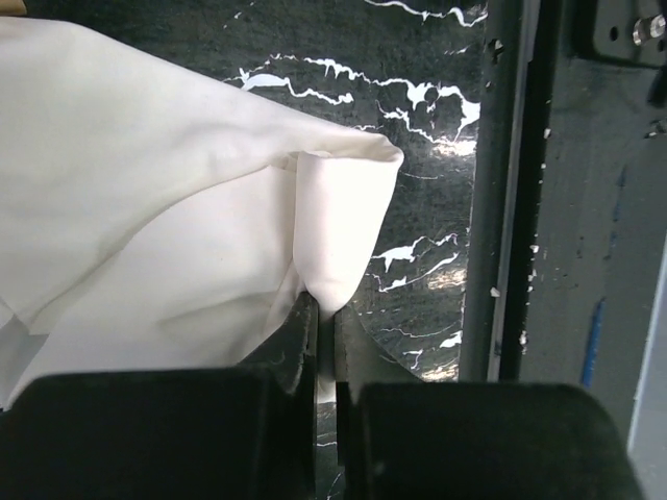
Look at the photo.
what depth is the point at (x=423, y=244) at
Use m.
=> approx. 0.177 m
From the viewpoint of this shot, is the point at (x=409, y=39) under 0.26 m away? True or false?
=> true
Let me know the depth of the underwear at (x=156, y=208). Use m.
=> approx. 0.123 m
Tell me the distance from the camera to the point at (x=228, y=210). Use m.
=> approx. 0.130 m
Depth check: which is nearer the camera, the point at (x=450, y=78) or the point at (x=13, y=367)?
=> the point at (x=13, y=367)
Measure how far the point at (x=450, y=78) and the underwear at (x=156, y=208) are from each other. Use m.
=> approx. 0.125 m
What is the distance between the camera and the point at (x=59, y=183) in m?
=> approx. 0.110 m
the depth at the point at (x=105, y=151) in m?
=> approx. 0.113 m
